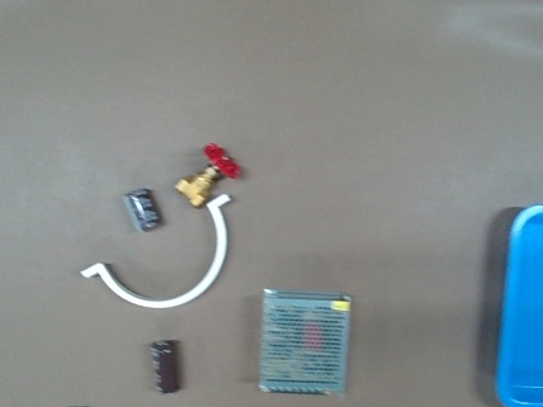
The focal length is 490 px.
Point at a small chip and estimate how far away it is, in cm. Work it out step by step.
Location: (143, 213)
Endpoints: (135, 191), (150, 230)
Span in pixels = √((150 - 135)² + (230 - 191)²) = 42 px
Physical span ≈ 5.0 cm
Distance = focal length · physical span / span in pixels = 490 · 5.0 / 42 = 58.3 cm
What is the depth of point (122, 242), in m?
0.612
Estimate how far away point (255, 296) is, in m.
0.624
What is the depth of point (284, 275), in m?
0.624
